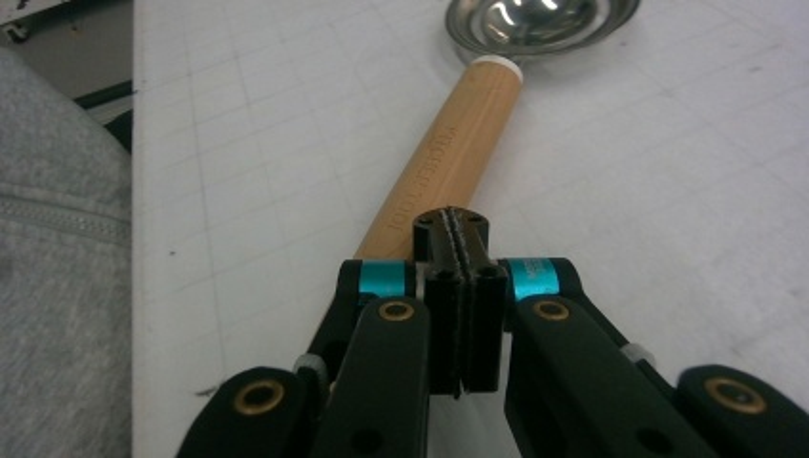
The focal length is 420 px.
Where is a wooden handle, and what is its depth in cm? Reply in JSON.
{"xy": [439, 176], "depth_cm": 11.6}
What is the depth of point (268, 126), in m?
0.167
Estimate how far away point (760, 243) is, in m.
0.108
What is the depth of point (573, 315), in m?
0.063
